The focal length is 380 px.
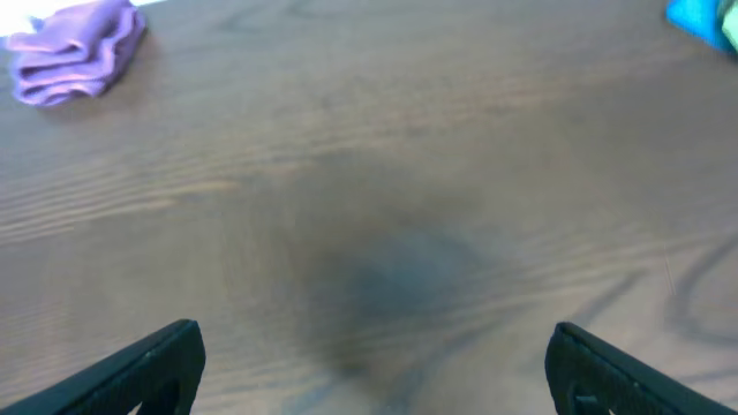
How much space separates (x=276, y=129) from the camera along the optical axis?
37.3cm

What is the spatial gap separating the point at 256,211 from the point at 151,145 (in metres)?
0.145

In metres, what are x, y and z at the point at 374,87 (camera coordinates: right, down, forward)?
(0.003, -0.127, 0.394)

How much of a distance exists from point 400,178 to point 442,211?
4.9 centimetres

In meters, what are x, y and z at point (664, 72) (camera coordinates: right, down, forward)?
(0.298, -0.138, 0.376)

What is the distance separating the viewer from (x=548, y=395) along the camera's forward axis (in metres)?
0.241

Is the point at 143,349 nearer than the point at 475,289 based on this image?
Yes

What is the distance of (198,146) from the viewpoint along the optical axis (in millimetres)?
369

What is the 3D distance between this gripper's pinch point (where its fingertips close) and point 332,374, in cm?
18.2

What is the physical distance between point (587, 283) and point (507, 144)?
13.7cm

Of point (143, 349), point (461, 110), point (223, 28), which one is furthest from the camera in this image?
point (223, 28)

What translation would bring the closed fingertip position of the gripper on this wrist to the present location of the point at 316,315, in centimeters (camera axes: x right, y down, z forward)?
(-4.0, 4.6, 18.2)

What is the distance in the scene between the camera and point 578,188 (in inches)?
12.44

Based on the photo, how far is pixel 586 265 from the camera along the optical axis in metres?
0.282

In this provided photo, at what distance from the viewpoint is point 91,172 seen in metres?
0.362

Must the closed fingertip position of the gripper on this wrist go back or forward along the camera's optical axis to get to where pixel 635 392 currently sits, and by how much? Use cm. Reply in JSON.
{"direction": "back", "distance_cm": 3.1}

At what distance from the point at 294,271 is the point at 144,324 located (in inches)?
4.69

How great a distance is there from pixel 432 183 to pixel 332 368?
0.170 m

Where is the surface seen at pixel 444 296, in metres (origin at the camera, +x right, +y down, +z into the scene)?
(0.054, 0.066, 0.278)

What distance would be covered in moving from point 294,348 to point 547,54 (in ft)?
1.263

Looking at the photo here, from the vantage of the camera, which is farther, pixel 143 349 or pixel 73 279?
pixel 73 279

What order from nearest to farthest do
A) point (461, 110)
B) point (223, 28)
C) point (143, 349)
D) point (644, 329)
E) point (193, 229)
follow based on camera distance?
1. point (143, 349)
2. point (644, 329)
3. point (193, 229)
4. point (461, 110)
5. point (223, 28)

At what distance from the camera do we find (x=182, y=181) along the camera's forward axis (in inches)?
13.72

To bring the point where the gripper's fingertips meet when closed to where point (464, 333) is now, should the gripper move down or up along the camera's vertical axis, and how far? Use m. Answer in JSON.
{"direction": "down", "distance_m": 0.055}

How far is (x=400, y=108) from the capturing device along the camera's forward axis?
0.375 meters

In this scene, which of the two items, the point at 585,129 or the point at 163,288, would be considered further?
the point at 585,129

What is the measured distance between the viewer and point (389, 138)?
0.357 metres
